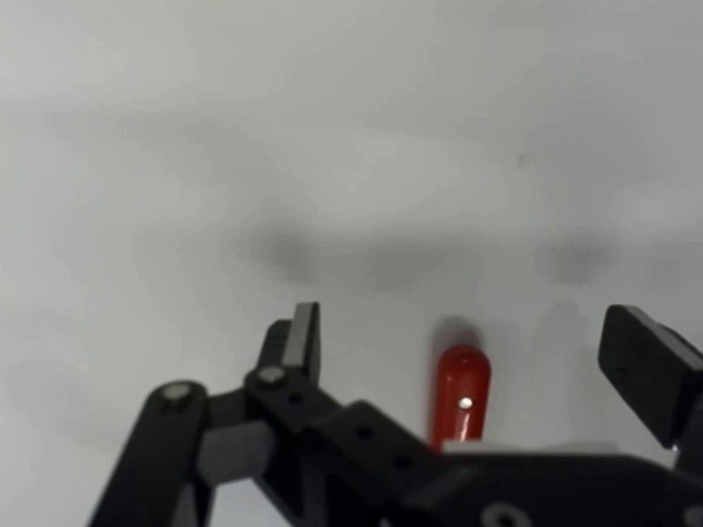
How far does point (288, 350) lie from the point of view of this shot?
12.8 cm
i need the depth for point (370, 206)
16.3 cm
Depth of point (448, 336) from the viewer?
17.5 cm
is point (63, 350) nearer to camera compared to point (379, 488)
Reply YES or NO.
NO
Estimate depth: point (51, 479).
18.9 cm
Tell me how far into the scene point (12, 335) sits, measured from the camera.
17.3 cm
